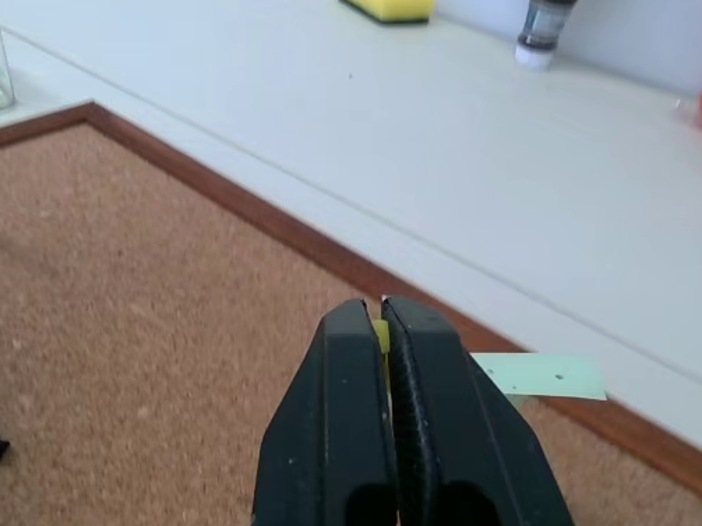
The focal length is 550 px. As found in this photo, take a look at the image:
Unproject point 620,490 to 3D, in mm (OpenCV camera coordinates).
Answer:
(83, 71, 172)

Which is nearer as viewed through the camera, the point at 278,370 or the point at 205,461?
the point at 205,461

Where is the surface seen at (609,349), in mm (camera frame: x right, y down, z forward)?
(109, 37, 236)

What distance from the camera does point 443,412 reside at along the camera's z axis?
0.217 feet

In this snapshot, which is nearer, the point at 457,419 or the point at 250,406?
the point at 457,419

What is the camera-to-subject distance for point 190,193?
0.261 meters

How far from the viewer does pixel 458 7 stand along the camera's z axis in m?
0.606

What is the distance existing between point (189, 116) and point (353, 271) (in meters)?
0.179

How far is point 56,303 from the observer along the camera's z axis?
0.192 meters

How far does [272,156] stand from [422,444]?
272 mm

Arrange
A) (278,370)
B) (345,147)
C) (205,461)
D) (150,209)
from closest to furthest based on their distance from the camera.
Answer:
1. (205,461)
2. (278,370)
3. (150,209)
4. (345,147)

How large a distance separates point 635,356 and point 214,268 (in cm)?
18.0

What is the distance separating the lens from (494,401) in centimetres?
7.1

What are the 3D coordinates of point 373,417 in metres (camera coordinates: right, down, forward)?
(0.003, 0.018, 0.065)

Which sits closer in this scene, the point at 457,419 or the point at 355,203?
the point at 457,419

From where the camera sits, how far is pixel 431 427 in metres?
0.064

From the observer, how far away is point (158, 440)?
6.23 inches

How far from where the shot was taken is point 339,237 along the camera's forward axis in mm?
267

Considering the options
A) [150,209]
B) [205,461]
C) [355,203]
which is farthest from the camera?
[355,203]

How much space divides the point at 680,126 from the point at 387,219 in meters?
0.321

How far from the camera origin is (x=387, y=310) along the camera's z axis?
0.303ft

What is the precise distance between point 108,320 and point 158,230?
0.184 feet

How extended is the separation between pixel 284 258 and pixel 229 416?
0.083 meters
